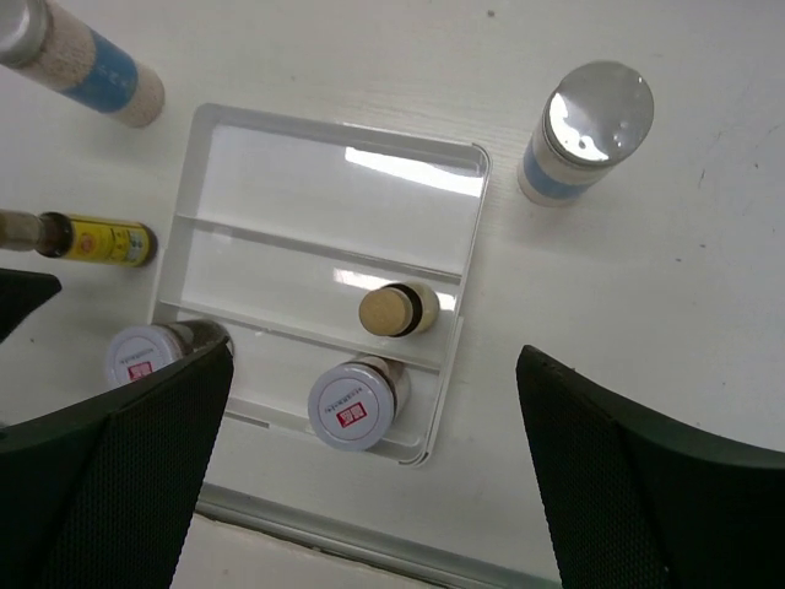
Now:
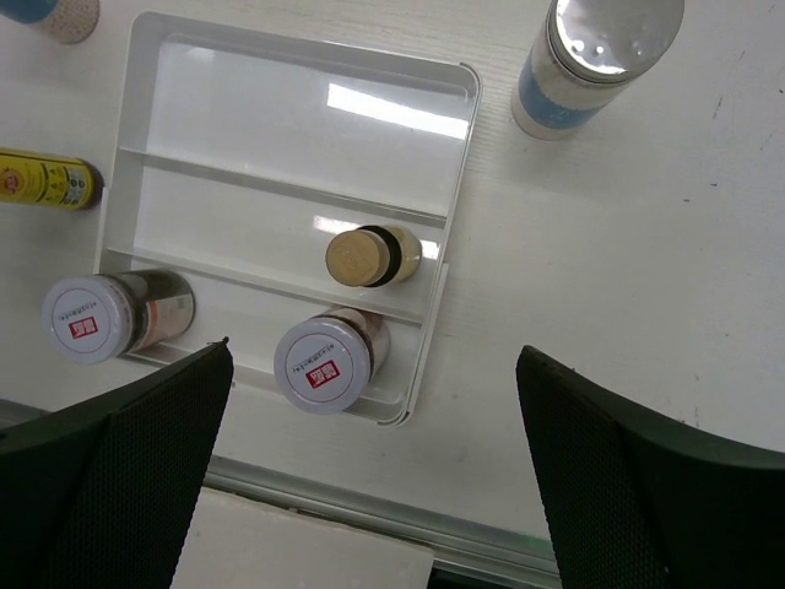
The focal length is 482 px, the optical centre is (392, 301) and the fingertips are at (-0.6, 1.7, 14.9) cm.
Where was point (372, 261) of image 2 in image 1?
[398, 314]
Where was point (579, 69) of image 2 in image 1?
[570, 156]
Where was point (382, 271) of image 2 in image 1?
[406, 323]
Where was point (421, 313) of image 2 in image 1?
[439, 361]
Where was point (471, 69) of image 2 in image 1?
[482, 148]
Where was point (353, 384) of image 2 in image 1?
[379, 424]
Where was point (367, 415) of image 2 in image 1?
[389, 455]
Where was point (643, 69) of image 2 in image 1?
[624, 156]
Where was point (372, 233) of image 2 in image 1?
[397, 290]
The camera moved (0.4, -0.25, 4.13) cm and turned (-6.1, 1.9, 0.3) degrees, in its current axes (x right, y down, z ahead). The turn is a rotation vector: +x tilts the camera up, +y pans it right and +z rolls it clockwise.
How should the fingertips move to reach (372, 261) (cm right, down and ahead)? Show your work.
In image 1: (398, 314)
Lens distortion: small
Without the rotation = (398, 314) rotated by (6.1, -1.9, -0.3) degrees = (382, 263)
Parallax in x = 382 - 372 = 10 px
Pixels from centre = 382 - 392 = -10 px
Depth = (focal length * move right - pixels from centre * move ahead) / parallax = (482 * 0.4 - (-10) * 4.13) / 10 = (192.8 - (-41.3)) / 10 = 234.1 / 10 = 23.4 cm
Right of the camera = (x - centre x) * depth / focal length = (372 - 392) * 23.4 / 482 = -1.0 cm
Down from the camera = (y - centre y) * depth / focal length = (261 - 301) * 23.4 / 482 = -1.9 cm
Offset = (right, down, depth) - fingertips = (-1.0, -1.9, 23.4) - (-0.6, 1.7, 14.9) = (-0.4, -3.6, 8.5) cm
Would the fingertips close on that exact spot? no
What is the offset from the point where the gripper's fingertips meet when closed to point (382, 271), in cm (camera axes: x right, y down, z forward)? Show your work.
In image 1: (406, 323)
Lens distortion: small
Without the rotation = (406, 323) rotated by (6.1, -1.9, -0.3) degrees = (390, 272)
Parallax in x = 390 - 382 = 8 px, too small to triangulate
Depth by eye ~ 24.2 cm
Right of the camera = (x - centre x) * depth / focal length = (382 - 392) * 24.2 / 482 = -0.5 cm
Down from the camera = (y - centre y) * depth / focal length = (271 - 301) * 24.2 / 482 = -1.5 cm
Offset = (right, down, depth) - fingertips = (-0.5, -1.5, 24.2) - (-0.6, 1.7, 14.9) = (0.1, -3.2, 9.3) cm
Would the fingertips close on that exact spot? no
